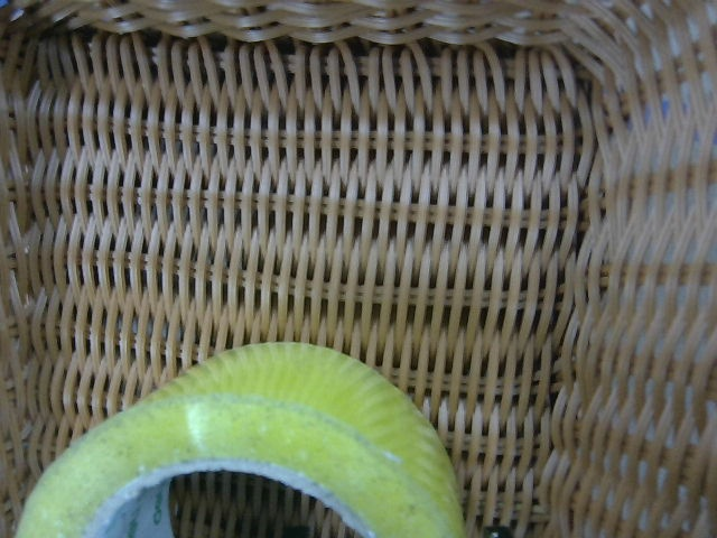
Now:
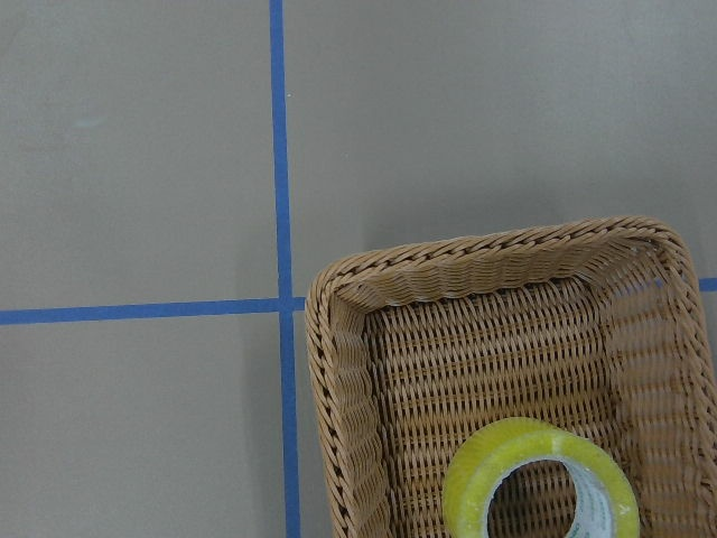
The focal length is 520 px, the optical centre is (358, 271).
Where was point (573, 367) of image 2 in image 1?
[483, 270]
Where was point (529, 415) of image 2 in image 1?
[350, 349]
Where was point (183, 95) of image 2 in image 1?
out of view
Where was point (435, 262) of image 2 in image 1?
out of view
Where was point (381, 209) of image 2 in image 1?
out of view
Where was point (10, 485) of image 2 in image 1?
out of view
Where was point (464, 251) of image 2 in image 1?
out of view
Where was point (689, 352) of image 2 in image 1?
out of view
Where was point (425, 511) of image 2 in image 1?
hidden
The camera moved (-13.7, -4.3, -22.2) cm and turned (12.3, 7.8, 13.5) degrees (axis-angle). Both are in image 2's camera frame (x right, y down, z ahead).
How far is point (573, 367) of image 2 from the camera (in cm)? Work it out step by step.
Same point in image 1: (483, 270)
Lens distortion: small
Corrected for the turn = (483, 270) rotated by (-12.3, -7.8, -13.5) degrees = (421, 360)
Disparity in x = 421 − 573 = -152 px
Pixels from centre = 421 − 358 = 63 px
Depth = (focal length × move right − pixels from centre × move ahead) ÷ disparity = (520 × (-13.7) − 63 × (-22.2)) ÷ (-152) = (-7124 − (-1398.6)) ÷ (-152) = -5725.4 ÷ (-152) = 37.7 cm
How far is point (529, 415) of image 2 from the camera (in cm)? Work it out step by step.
Same point in image 1: (350, 349)
Lens distortion: small
Corrected for the turn = (350, 349) rotated by (-12.3, -7.8, -13.5) degrees = (310, 478)
Disparity in x = 310 − 529 = -219 px
Pixels from centre = 310 − 358 = -48 px
Depth = (focal length × move right − pixels from centre × move ahead) ÷ disparity = (520 × (-13.7) − (-48) × (-22.2)) ÷ (-219) = (-7124 − 1065.6) ÷ (-219) = -8189.6 ÷ (-219) = 37.4 cm
